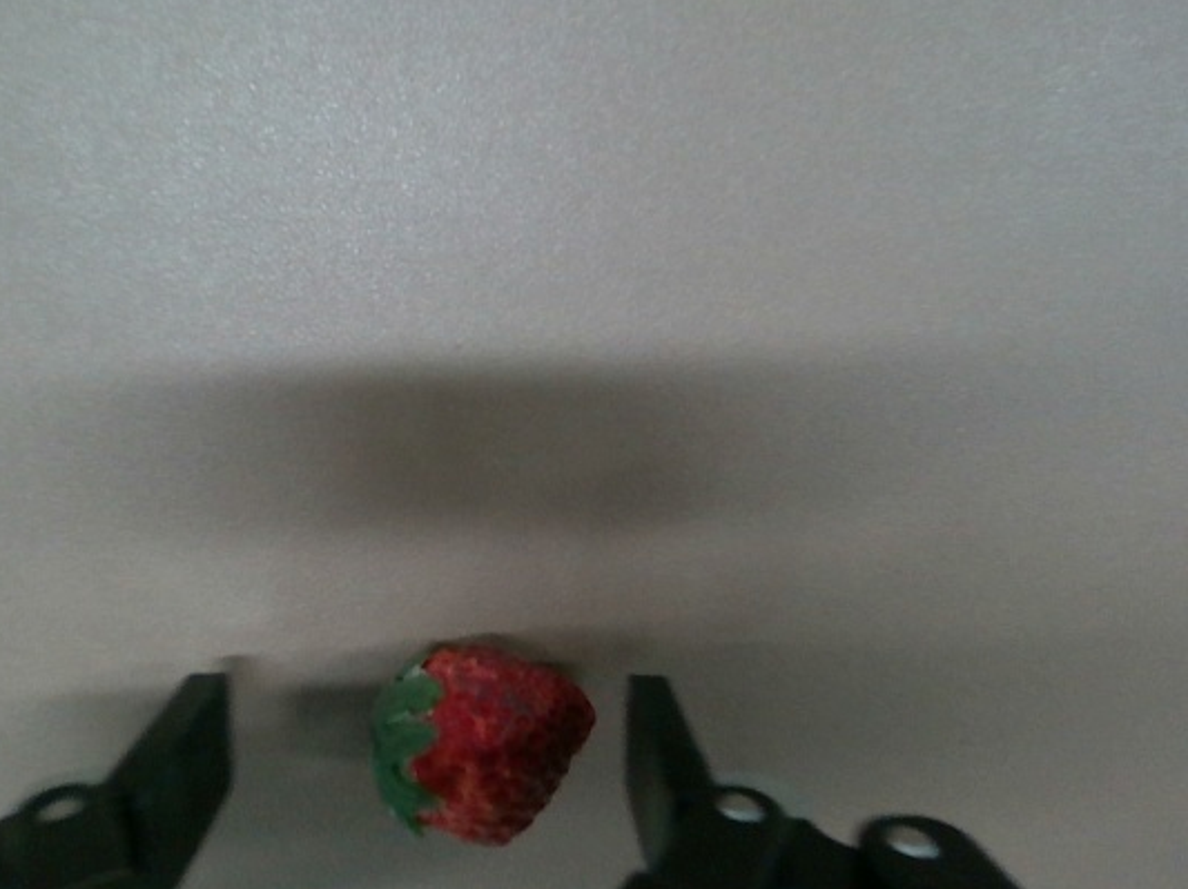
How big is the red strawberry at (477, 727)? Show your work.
Real size ≈ 3.3 cm
Opposite edges: (415, 831), (518, 659)
Size in the image = √((518 − 415)² + (831 − 659)²) = 200 px
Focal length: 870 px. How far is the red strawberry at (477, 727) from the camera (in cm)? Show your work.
Distance from the camera = focal length × real size ÷ size in the image = 870 × 3.3 ÷ 200 = 14.4 cm
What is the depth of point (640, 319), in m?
0.15
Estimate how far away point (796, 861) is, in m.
0.10
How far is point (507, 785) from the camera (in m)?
0.14
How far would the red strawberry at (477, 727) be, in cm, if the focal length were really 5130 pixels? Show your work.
Distance from the camera = focal length × real size ÷ size in the image = 5130 × 3.3 ÷ 200 = 84.6 cm
